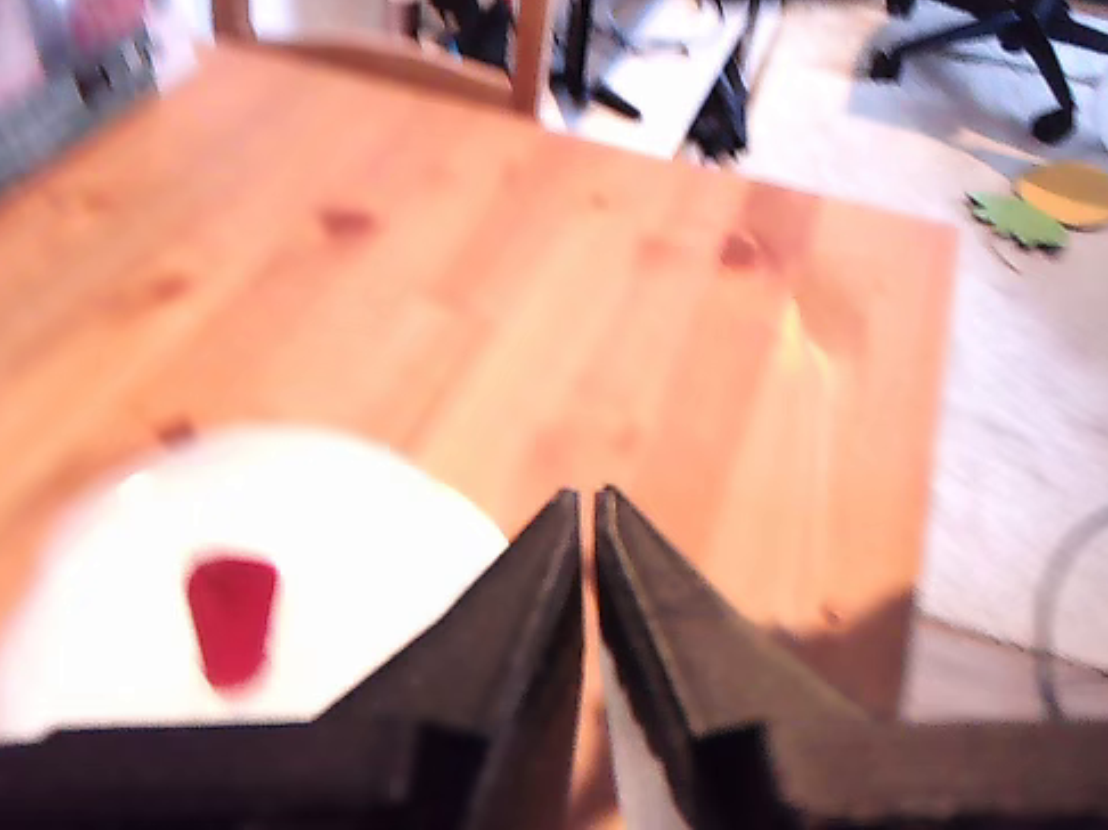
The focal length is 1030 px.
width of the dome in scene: 0.022 m
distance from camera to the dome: 0.300 m
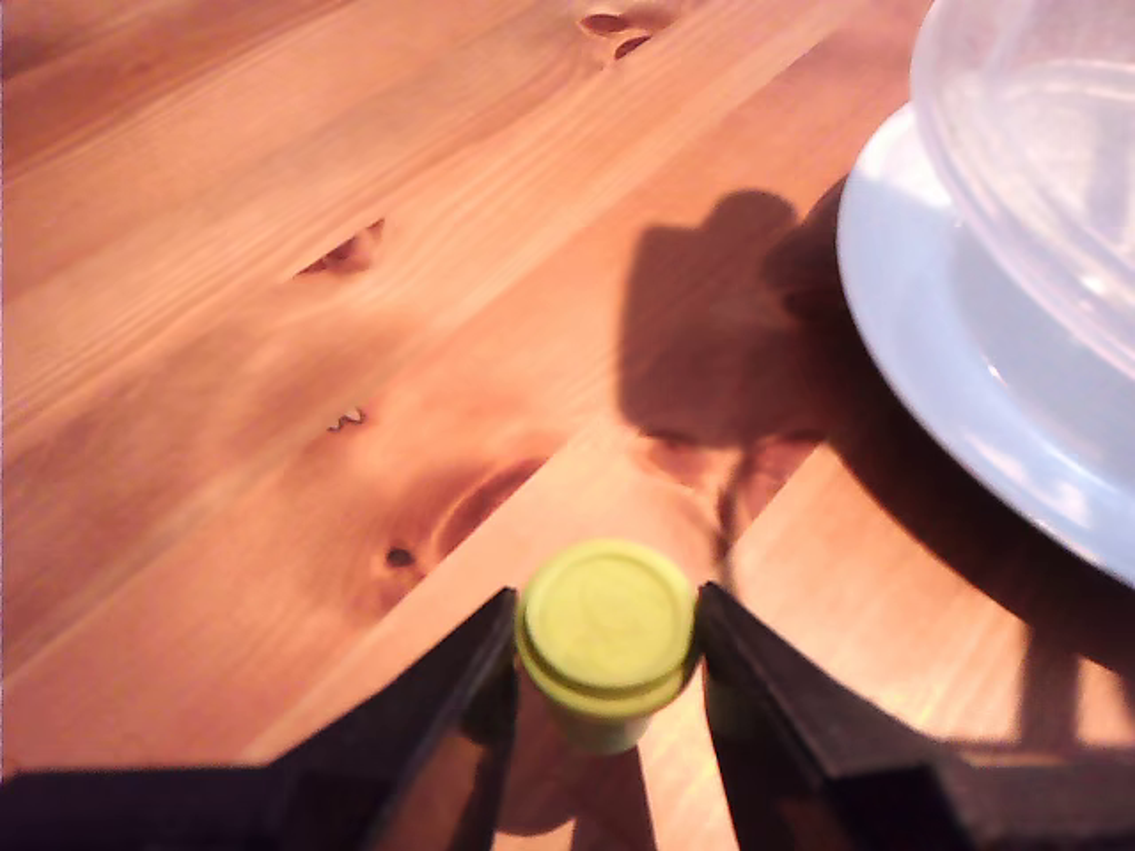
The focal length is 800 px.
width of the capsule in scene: 0.028 m
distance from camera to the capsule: 0.122 m
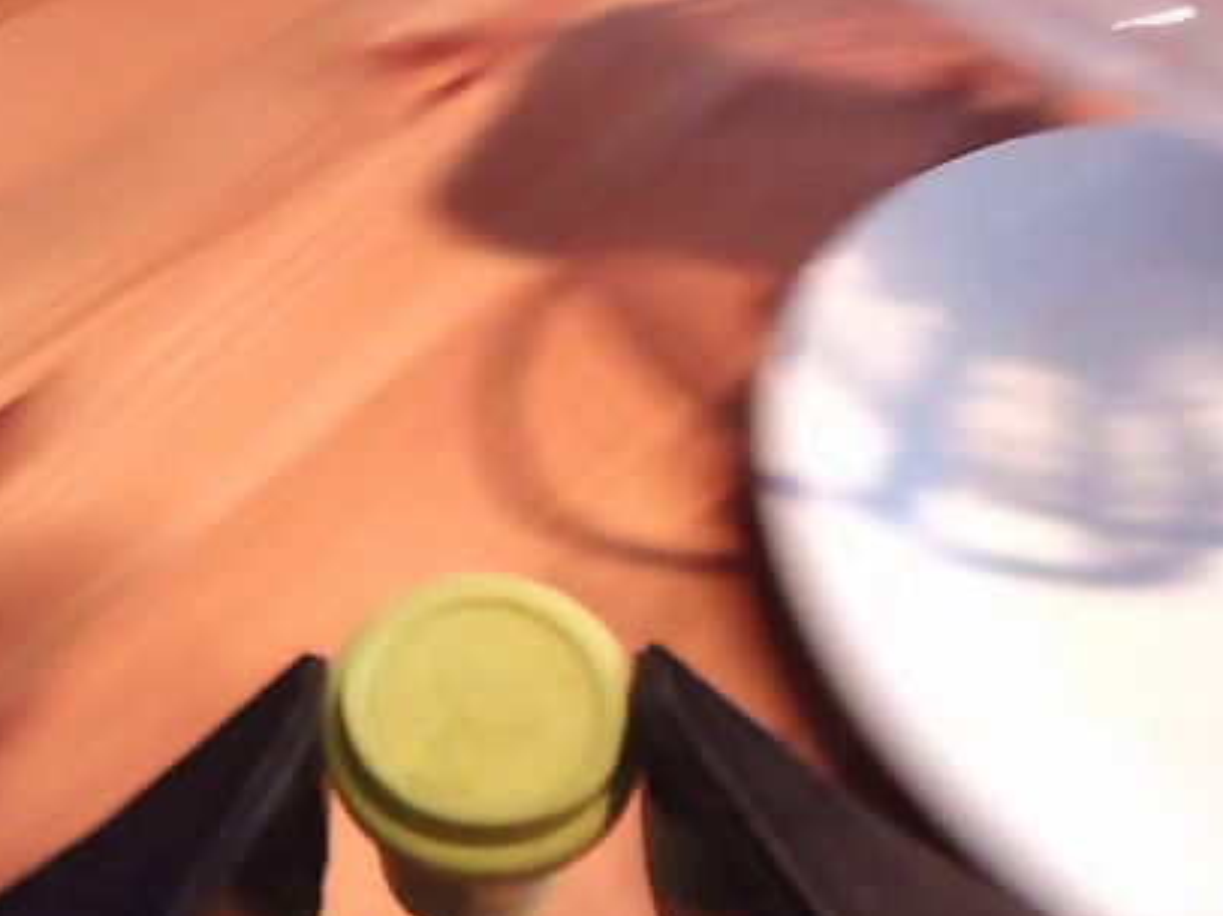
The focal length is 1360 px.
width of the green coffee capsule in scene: 0.028 m
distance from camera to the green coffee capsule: 0.122 m
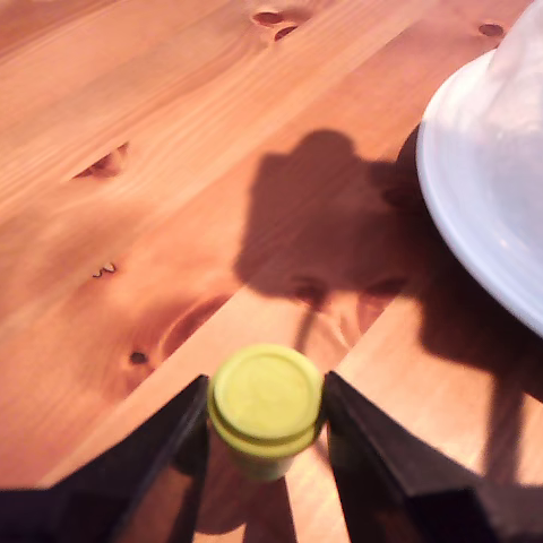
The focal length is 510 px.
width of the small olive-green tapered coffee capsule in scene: 0.028 m
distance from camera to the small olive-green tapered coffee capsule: 0.120 m
